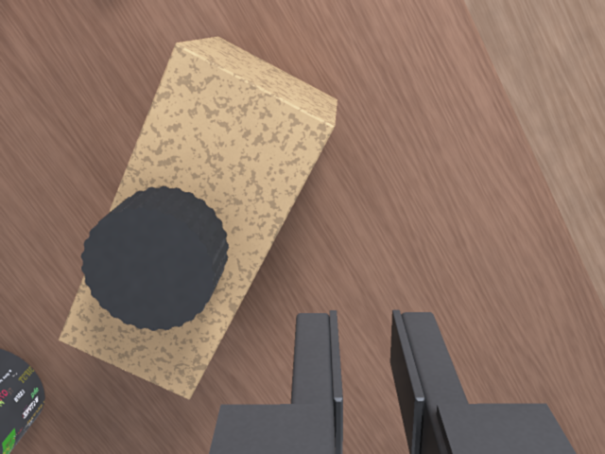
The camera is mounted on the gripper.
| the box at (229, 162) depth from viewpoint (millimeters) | 231 |
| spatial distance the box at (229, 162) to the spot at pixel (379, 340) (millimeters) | 171 |
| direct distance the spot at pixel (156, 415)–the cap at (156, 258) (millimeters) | 206 |
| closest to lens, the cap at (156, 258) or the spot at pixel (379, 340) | cap at (156, 258) |
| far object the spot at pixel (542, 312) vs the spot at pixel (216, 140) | spot at pixel (542, 312) |
